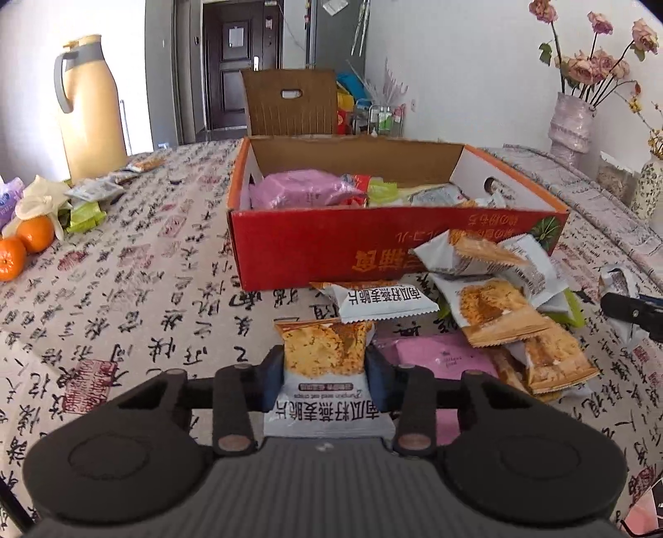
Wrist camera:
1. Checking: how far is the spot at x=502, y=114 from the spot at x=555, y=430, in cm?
Close to 133.5cm.
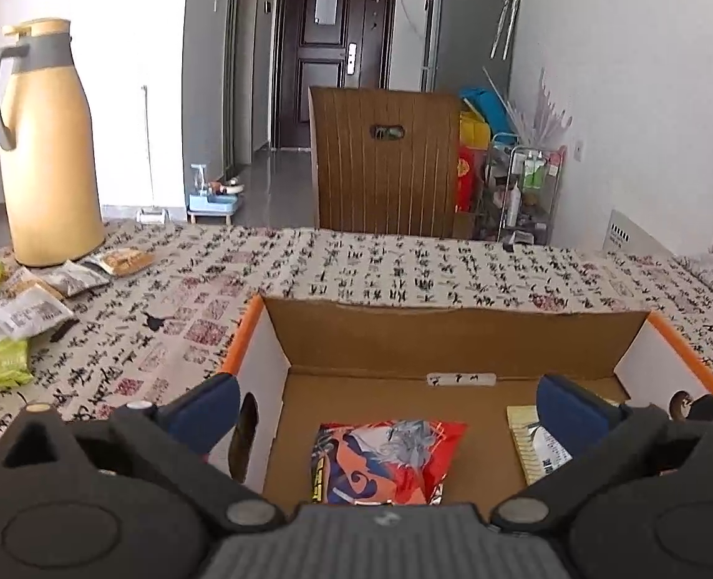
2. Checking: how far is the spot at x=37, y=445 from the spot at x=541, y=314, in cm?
Close to 33.8cm.
